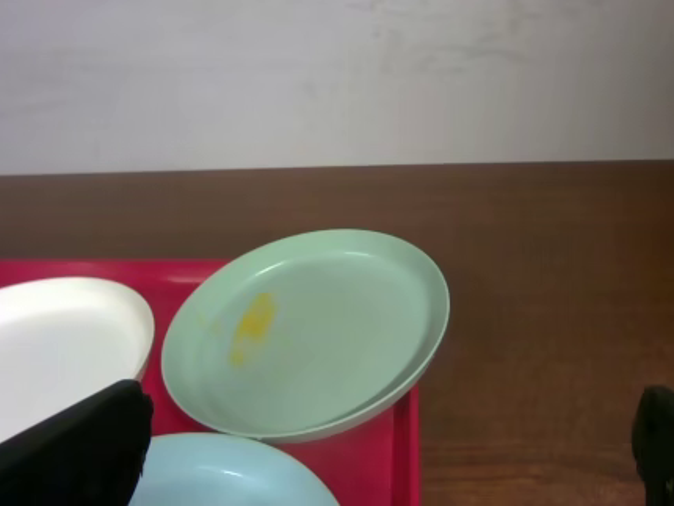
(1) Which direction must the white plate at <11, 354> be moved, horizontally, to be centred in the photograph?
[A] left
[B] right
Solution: B
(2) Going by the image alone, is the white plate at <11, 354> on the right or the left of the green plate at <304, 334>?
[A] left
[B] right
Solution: A
